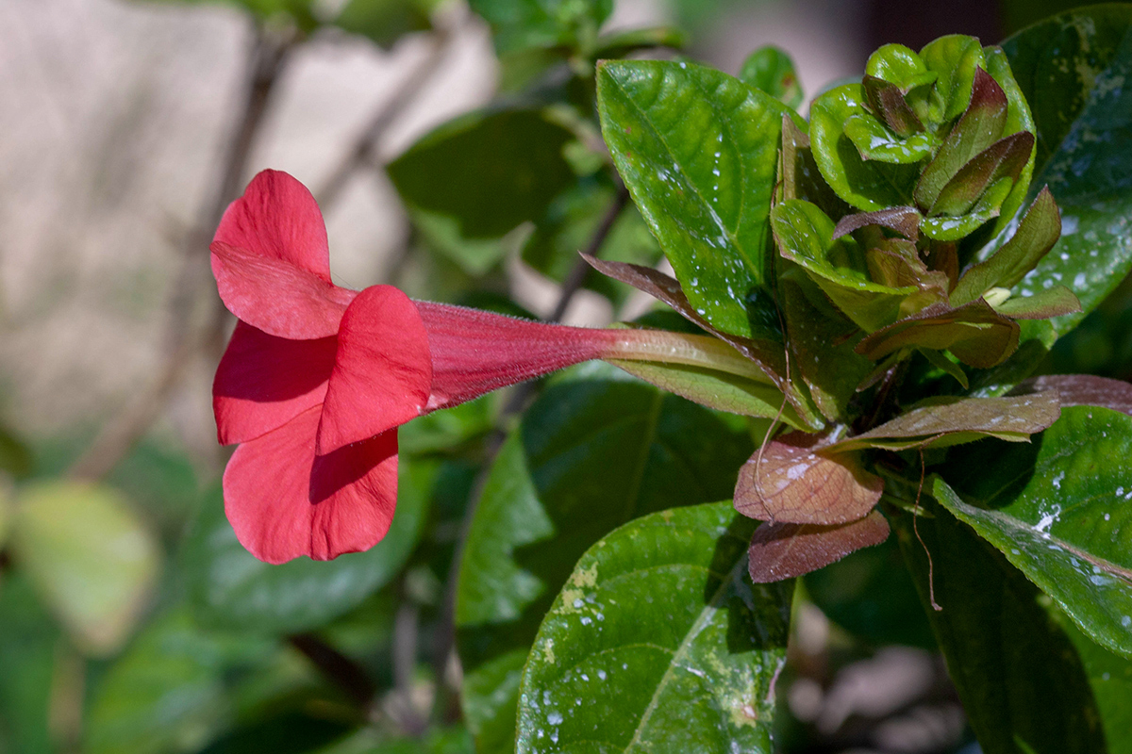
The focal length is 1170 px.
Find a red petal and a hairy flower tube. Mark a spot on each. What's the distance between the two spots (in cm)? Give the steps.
Red petal: pixel (310, 494), depth ≈ 12.0 cm
Hairy flower tube: pixel (357, 374), depth ≈ 11.3 cm
Difference across the image ≈ 1.4 cm
Depth difference = 12.0 − 11.3 = 0.7 cm
Distance = √(difference across the image² + depth difference²) = √(1.4² + 0.7²) = 1.6 cm
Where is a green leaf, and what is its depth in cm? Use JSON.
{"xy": [697, 174], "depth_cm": 12.8}
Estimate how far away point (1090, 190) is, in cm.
13.7
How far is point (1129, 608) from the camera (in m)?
0.11
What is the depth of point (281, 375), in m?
0.13
